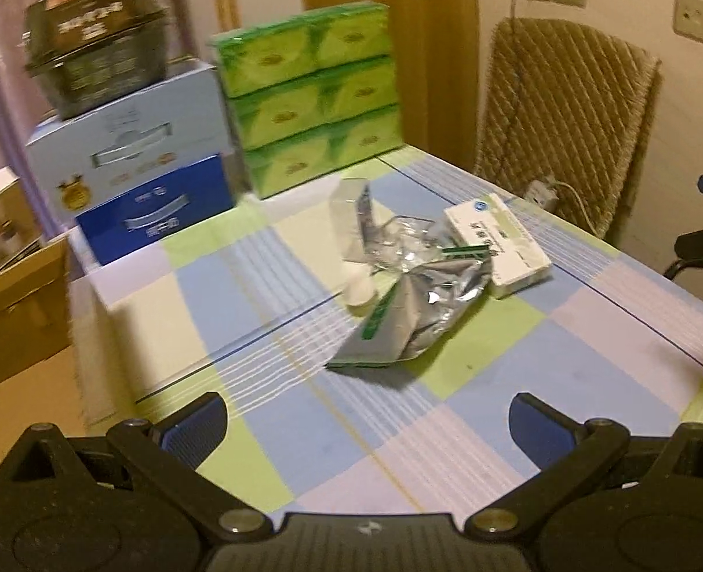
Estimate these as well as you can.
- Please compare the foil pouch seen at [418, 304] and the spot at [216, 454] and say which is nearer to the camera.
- the spot at [216, 454]
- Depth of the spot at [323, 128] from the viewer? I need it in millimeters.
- The depth is 622 millimeters.
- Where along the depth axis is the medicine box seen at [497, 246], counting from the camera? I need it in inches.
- 17.5 inches, roughly.
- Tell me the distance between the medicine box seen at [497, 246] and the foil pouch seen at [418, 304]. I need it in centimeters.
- Roughly 12.2 centimeters in a straight line.
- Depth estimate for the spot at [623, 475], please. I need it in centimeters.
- 7.4 centimeters, roughly.
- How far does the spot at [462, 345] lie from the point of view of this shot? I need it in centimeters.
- It's about 39.5 centimeters away.
